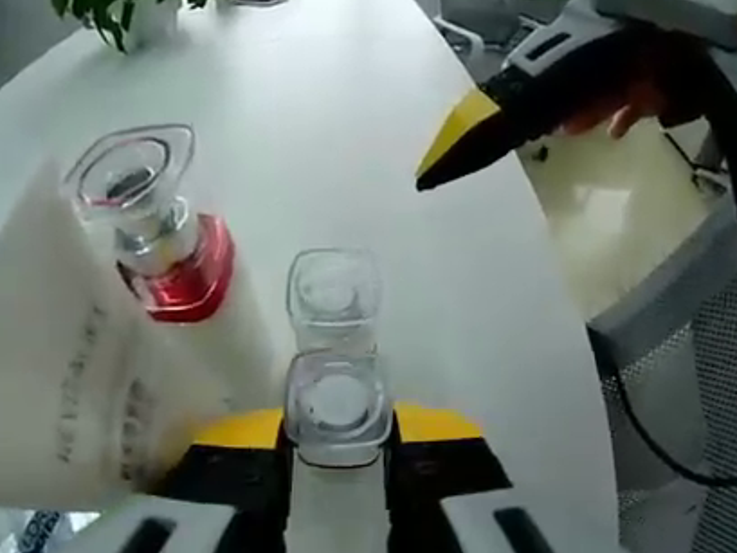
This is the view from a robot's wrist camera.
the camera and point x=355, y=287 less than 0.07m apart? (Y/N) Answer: N
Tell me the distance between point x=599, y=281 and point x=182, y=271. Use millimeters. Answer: 1454mm
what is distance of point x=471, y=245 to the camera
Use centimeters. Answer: 28.7cm
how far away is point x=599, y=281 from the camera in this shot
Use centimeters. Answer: 122.9cm
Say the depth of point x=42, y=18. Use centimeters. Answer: 135.6cm
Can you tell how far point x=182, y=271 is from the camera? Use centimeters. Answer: 10.3cm
